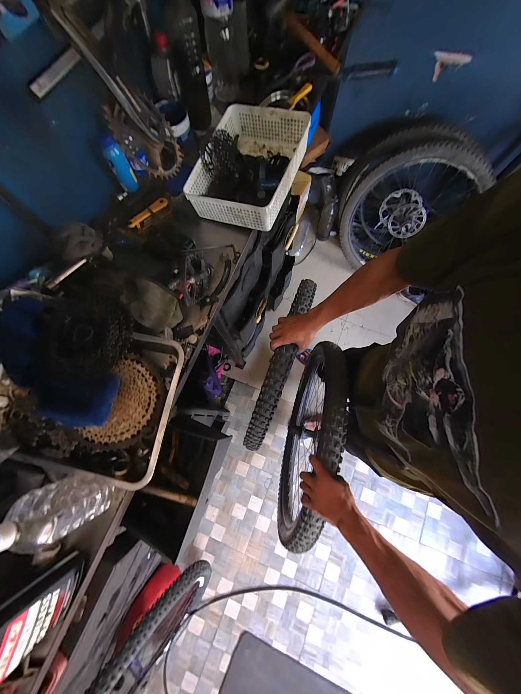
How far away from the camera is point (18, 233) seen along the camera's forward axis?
0.509 meters

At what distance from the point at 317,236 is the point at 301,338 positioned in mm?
1186

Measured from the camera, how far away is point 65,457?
0.458 metres

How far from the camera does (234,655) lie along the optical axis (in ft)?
3.510

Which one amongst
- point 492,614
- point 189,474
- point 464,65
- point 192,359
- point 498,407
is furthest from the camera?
point 464,65

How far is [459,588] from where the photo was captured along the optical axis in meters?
1.126

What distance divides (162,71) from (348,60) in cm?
73.8

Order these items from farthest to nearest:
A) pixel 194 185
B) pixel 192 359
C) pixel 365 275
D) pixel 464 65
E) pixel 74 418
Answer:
pixel 464 65
pixel 194 185
pixel 192 359
pixel 365 275
pixel 74 418

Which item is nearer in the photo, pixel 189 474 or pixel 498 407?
pixel 498 407

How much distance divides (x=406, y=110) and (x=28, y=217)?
1.519 metres

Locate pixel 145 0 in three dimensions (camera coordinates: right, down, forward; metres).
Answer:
(-0.271, -0.814, 0.552)

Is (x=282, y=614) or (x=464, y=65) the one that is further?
(x=282, y=614)

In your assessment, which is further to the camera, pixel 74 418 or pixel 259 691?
pixel 259 691

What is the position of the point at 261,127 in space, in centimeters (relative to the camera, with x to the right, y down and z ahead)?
(0.3, -64.7, 69.2)

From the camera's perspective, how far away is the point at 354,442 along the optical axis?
662 mm

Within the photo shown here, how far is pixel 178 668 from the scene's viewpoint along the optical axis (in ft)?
3.557

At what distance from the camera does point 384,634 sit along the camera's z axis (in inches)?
42.58

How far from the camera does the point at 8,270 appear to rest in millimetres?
529

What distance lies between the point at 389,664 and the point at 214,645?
2.636 ft

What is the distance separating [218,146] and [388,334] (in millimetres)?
1219

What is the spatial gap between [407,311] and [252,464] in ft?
3.958

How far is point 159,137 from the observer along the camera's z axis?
0.416m

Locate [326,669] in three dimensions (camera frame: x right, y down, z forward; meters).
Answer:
(0.301, 1.466, 1.068)
